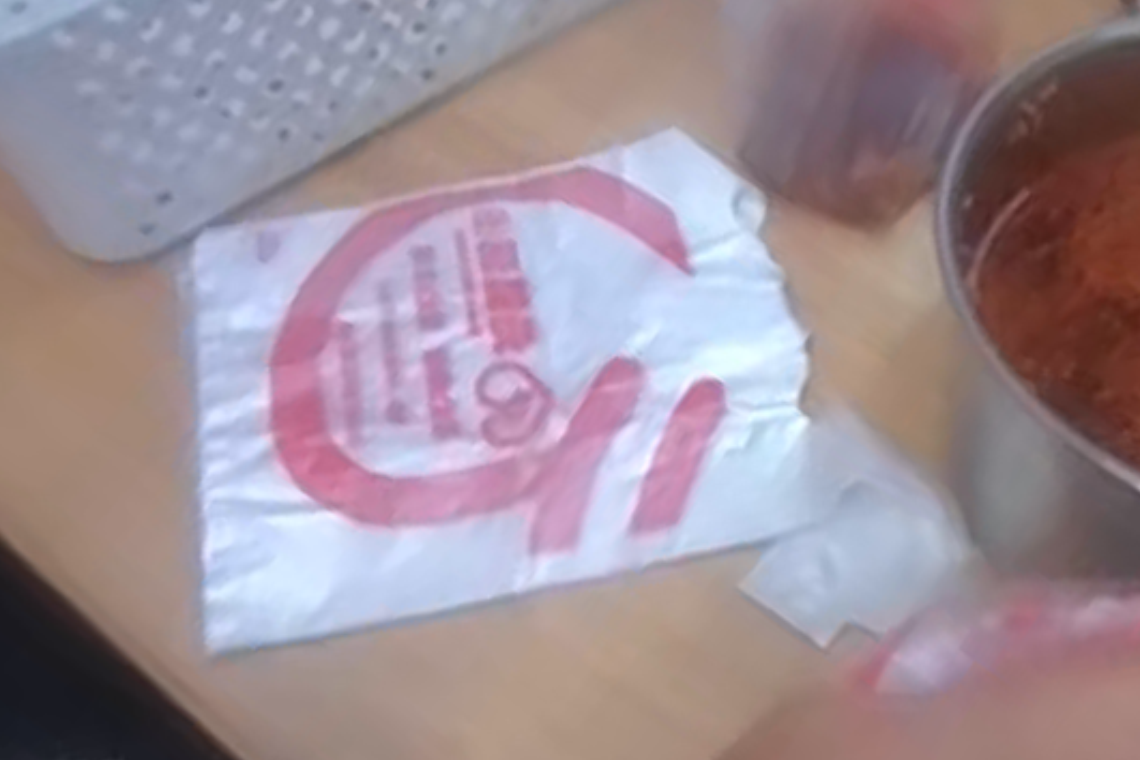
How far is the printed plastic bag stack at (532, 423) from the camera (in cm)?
48.6
